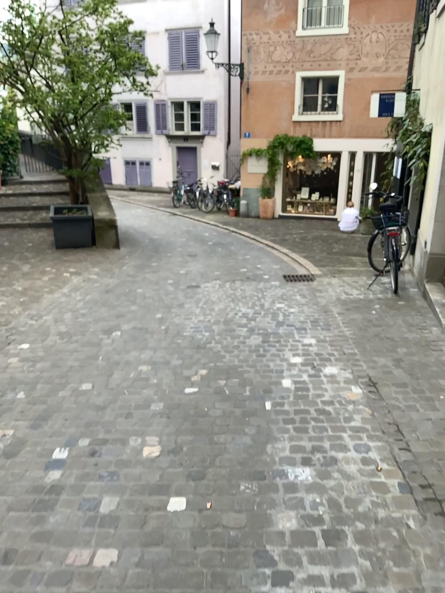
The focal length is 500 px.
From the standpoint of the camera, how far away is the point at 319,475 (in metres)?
2.42

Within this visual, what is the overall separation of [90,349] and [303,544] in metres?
2.60

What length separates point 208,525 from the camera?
2102 mm

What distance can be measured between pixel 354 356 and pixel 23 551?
2.66 metres

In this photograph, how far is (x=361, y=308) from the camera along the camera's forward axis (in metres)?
4.99

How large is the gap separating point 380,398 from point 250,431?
92 centimetres

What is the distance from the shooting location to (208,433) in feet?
9.28

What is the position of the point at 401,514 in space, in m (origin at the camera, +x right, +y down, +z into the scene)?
(0.77, 0.97, 2.15)

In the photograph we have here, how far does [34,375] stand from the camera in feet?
12.0

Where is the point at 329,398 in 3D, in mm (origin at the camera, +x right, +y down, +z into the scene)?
(689, 695, 3189)

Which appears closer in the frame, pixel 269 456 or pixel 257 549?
pixel 257 549

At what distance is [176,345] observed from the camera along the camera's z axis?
4172 mm

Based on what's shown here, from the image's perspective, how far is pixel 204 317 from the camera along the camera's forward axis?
4.84 metres

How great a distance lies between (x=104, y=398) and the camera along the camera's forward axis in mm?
3273

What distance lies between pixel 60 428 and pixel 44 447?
0.20m

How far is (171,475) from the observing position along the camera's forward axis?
2.45 m

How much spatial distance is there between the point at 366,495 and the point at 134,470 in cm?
112

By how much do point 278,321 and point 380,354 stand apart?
109cm

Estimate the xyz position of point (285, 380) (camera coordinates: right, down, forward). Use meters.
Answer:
(0.44, 0.63, 3.48)
